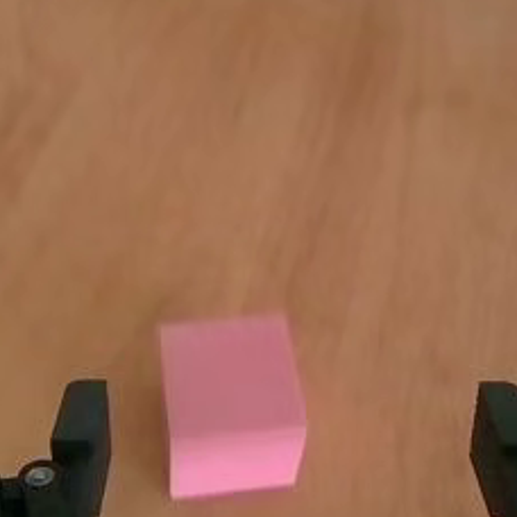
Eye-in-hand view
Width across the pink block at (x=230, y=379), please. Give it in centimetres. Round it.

3 cm

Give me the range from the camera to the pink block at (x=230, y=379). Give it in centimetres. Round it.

20 cm

